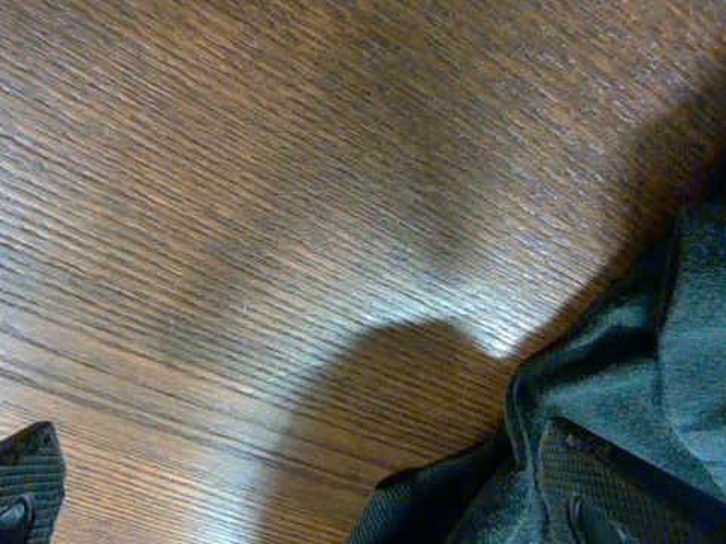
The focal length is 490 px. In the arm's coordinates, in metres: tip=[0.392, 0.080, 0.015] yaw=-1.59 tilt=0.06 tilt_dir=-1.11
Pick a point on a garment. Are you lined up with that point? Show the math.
Garment: at (663, 375)
Where the gripper would land: (294, 363)
Gap right in the image ~ 0.087 m
Gap up in the image ~ 0.001 m
Image right, in the arm's axes = (cos(yaw), sin(yaw)) = (cos(-1.59), sin(-1.59)) = (-0.019, -1.000)
Image up, in the arm's axes = (-sin(yaw), cos(yaw)) = (1.000, -0.019)
Move = gap right * image right + gap up * image up = 0.087 * (-0.019, -1.000) + 0.001 * (1.000, -0.019) = (-0.001, -0.087) m
Goal = tip + move = (0.392, 0.080) + (-0.001, -0.087) = (0.391, -0.007) m
Distance to move = sqrt((-0.001)**2 + (-0.087)**2) = 0.087 m
Lined up (within 0.02 m)? 0.087 >= 0.02, so no
